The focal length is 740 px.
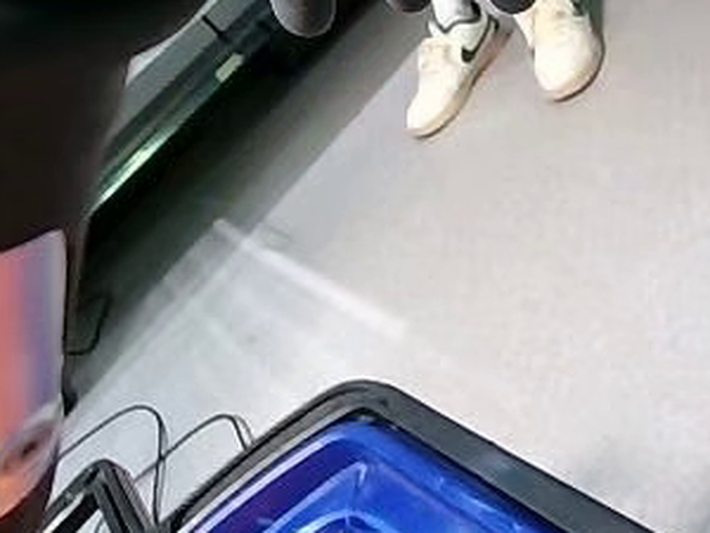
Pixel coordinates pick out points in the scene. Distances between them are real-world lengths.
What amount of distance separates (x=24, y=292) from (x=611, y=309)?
739 millimetres

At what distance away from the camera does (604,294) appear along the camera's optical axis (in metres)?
0.76

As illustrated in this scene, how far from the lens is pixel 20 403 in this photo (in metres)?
0.07

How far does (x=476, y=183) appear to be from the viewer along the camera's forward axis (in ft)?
3.33

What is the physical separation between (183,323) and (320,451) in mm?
1065

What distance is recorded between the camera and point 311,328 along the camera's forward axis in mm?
1068

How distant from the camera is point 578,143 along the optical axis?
926 millimetres

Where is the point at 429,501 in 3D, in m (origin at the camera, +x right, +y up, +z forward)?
(0.024, -0.072, 0.237)

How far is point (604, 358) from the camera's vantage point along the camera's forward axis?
71.4cm

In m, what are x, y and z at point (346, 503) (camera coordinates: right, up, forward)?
(-0.001, -0.080, 0.267)

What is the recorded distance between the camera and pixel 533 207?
0.91 meters

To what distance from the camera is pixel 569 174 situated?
0.90 m

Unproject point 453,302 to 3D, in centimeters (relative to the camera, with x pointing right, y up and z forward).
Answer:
(12.1, -4.3, 90.8)

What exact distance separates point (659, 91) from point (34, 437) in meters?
0.93

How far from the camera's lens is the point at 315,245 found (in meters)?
1.19

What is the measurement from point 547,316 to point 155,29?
0.77 metres

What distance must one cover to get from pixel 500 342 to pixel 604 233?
0.17 m
